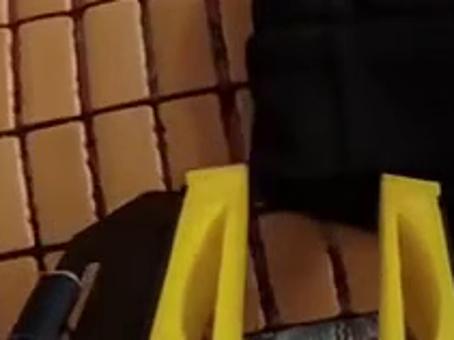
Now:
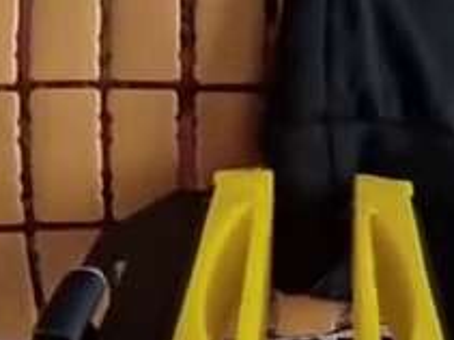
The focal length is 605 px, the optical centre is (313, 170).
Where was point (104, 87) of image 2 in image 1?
[154, 103]
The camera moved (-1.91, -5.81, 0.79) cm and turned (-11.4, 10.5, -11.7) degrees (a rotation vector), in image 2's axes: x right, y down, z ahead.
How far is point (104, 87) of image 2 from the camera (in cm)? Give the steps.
Same point in image 1: (154, 103)
Lens distortion: too large to triangulate
Estimated depth ~ 20.3 cm
